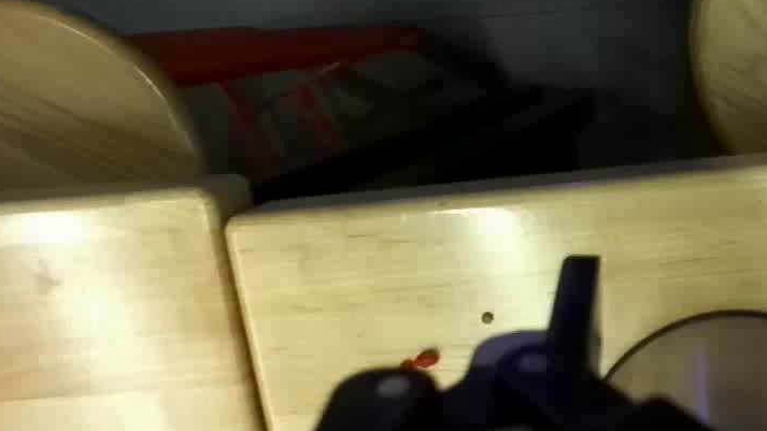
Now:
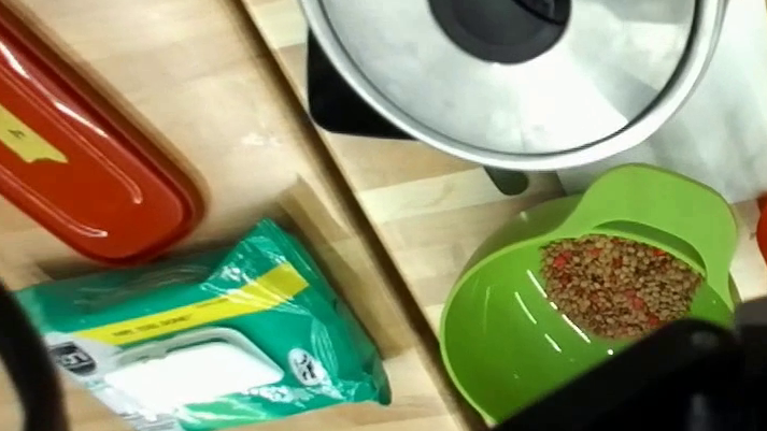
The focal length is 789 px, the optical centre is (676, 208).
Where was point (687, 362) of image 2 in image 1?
on the gripper
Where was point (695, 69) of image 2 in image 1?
out of view
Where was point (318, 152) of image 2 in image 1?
out of view
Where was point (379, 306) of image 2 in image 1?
out of view
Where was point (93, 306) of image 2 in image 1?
out of view
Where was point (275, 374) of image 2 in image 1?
out of view
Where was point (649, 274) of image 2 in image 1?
out of view
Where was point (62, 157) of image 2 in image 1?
out of view
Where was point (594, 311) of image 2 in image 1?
out of view
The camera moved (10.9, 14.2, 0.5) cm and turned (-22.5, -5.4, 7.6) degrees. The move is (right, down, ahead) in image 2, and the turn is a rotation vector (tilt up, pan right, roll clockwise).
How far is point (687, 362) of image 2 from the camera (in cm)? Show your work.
Same point in image 1: it moves with the camera, so can't triangulate
Depth ≈ 11.3 cm
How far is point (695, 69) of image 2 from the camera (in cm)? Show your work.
Same point in image 1: out of view, so can't triangulate
Depth ≈ 21.6 cm
